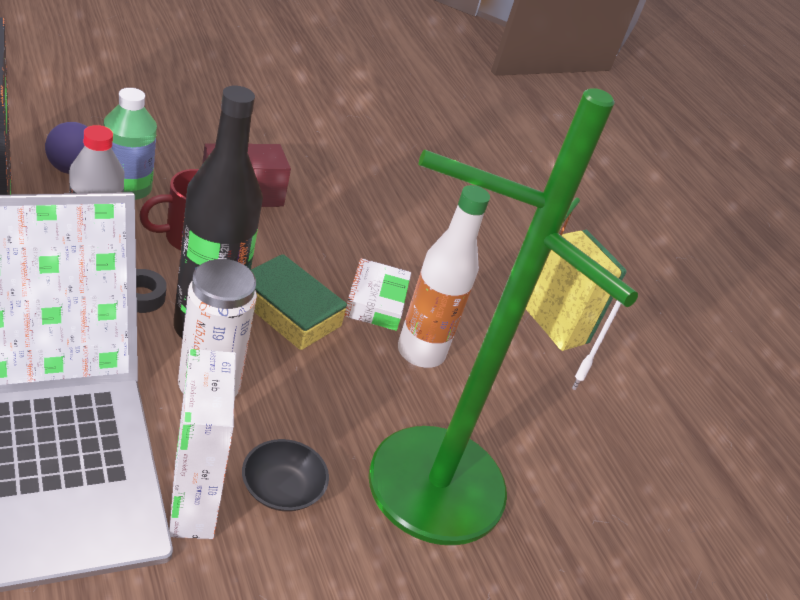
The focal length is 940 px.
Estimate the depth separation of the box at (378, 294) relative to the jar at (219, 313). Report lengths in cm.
24.3 centimetres.
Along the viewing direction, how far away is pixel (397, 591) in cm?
87.4 centimetres.
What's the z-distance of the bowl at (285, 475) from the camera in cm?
93.8 centimetres.
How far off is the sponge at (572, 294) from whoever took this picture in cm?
87.7 centimetres.
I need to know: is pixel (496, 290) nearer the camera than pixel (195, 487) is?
No.
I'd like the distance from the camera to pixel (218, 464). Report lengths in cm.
79.8 centimetres.
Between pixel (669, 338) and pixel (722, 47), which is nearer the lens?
Pixel (669, 338).
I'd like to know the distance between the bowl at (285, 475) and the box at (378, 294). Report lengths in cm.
28.5 centimetres.
